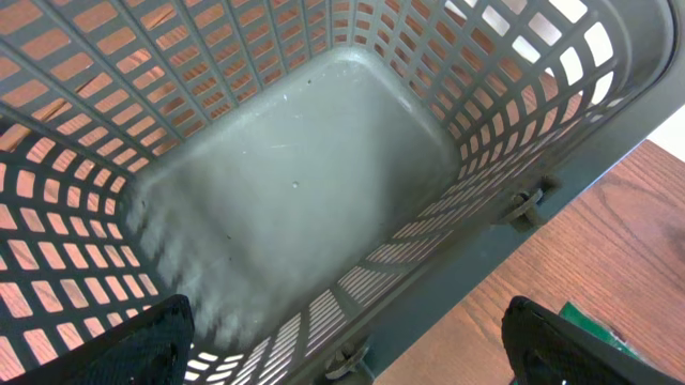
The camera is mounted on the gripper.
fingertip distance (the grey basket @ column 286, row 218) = 0.299 metres
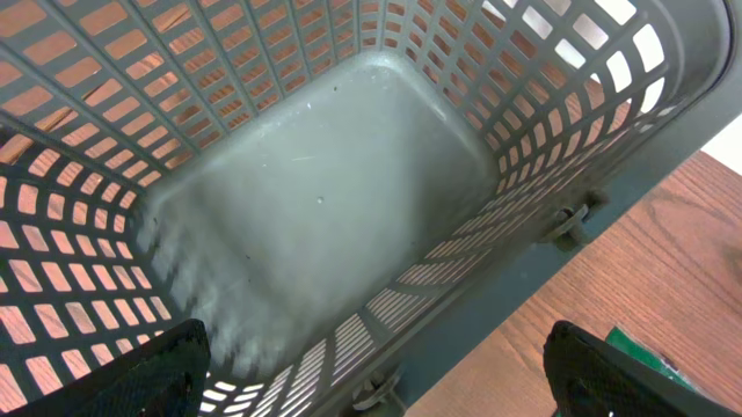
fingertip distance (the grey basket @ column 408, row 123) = 0.351 metres
